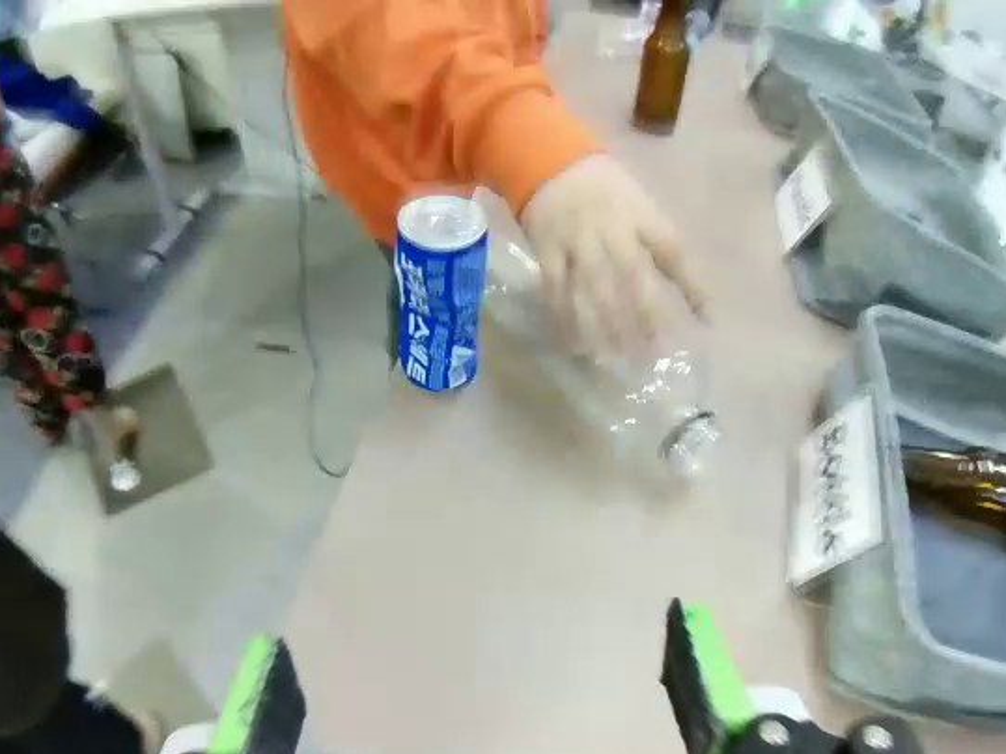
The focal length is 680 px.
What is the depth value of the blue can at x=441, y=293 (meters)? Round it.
~0.38 m
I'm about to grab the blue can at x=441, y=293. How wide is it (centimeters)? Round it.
~6 cm
